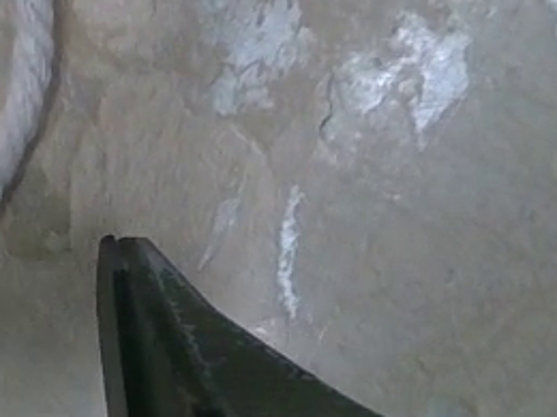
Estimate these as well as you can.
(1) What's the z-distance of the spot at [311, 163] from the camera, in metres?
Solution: 0.160 metres
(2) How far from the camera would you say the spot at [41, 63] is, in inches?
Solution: 5.7 inches
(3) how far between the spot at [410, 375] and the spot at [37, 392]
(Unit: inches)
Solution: 2.6 inches
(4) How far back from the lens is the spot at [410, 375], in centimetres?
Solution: 17.4 centimetres
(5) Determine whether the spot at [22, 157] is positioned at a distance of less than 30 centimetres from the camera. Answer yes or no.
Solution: yes
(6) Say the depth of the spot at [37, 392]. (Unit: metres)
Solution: 0.163 metres
